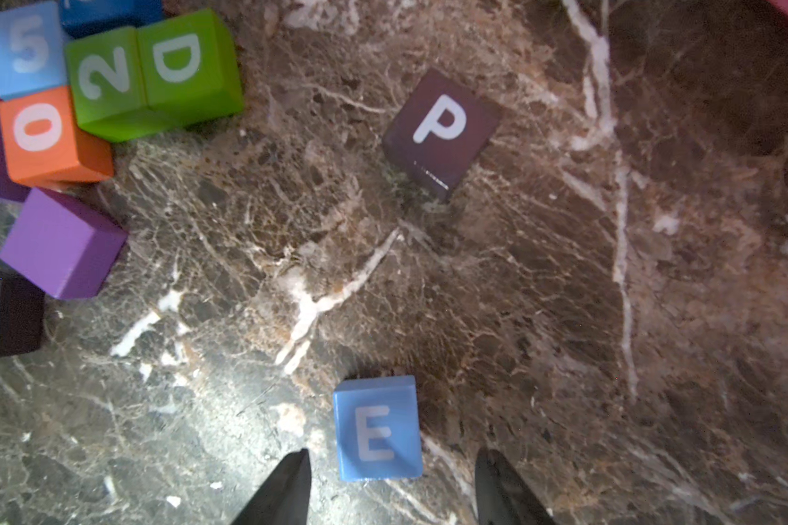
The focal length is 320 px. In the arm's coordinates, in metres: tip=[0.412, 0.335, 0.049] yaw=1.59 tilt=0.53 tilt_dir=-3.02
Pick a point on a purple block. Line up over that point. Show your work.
Purple block: at (63, 244)
Where the gripper would land: (391, 446)
Error right in the image ~ -0.125 m
Error up in the image ~ 0.066 m
Image right, in the arm's axes = (cos(yaw), sin(yaw)) = (cos(1.59), sin(1.59)) = (-0.019, 1.000)
Image up, in the arm's axes = (-sin(yaw), cos(yaw)) = (-1.000, -0.019)
Move = error right * image right + error up * image up = -0.125 * (-0.019, 1.000) + 0.066 * (-1.000, -0.019) = (-0.064, -0.126) m
Target = tip + move = (0.412, 0.335) + (-0.064, -0.126) = (0.348, 0.209) m
Distance to move = sqrt((-0.064)**2 + (-0.126)**2) = 0.141 m
Lined up already (within 0.02 m)? 0.141 >= 0.02, so no
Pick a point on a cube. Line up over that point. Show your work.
Cube: at (28, 36)
Where the gripper would land: (391, 446)
Error right in the image ~ -0.139 m
Error up in the image ~ 0.141 m
Image right, in the arm's axes = (cos(yaw), sin(yaw)) = (cos(1.59), sin(1.59)) = (-0.019, 1.000)
Image up, in the arm's axes = (-sin(yaw), cos(yaw)) = (-1.000, -0.019)
Move = error right * image right + error up * image up = -0.139 * (-0.019, 1.000) + 0.141 * (-1.000, -0.019) = (-0.138, -0.142) m
Target = tip + move = (0.412, 0.335) + (-0.138, -0.142) = (0.274, 0.193) m
Distance to move = sqrt((-0.138)**2 + (-0.142)**2) = 0.198 m
Lined up already (within 0.02 m)? 0.198 >= 0.02, so no
